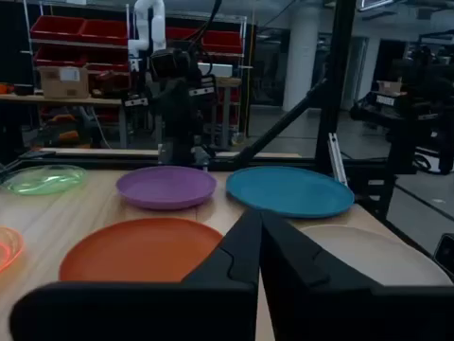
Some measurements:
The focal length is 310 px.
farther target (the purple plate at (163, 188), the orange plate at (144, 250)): The purple plate
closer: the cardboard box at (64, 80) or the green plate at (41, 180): The green plate
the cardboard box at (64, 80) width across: 28 centimeters
